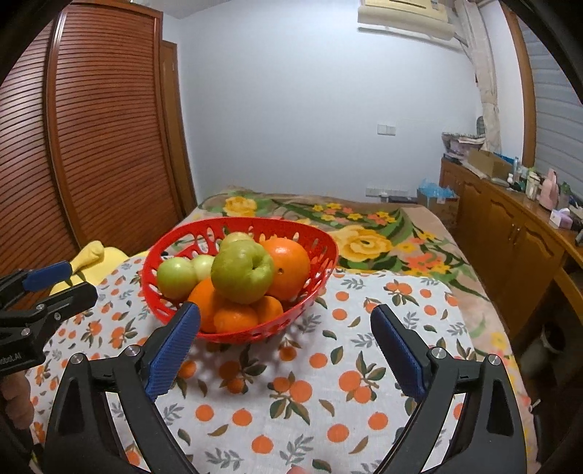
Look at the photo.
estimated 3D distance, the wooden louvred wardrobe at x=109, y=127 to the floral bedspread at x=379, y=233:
1361 mm.
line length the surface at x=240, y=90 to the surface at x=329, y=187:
1279 mm.
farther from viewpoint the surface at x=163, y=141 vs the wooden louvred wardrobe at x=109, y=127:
The surface at x=163, y=141.
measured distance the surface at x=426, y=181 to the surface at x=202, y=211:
1980 mm.
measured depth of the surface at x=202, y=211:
1254 mm.
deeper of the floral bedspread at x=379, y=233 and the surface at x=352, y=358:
The floral bedspread at x=379, y=233.
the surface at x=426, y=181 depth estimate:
1808 mm.
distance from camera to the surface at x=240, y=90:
1709 mm.
